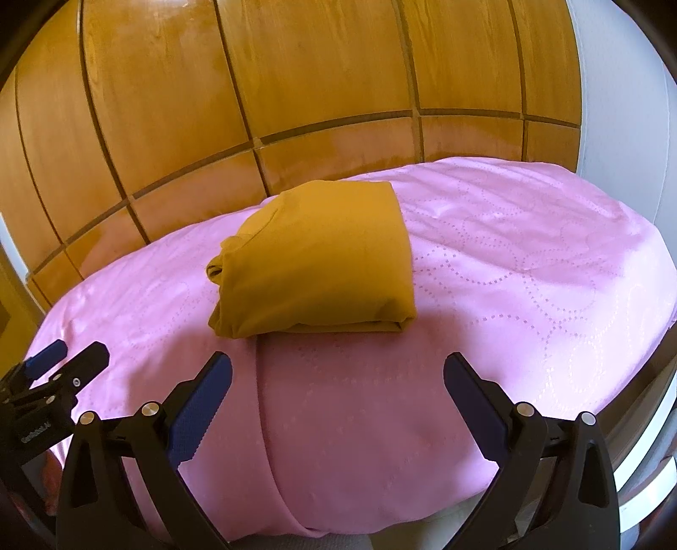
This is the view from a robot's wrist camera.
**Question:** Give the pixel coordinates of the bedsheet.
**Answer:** (529, 275)

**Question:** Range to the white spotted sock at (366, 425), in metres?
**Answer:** No white spotted sock in view

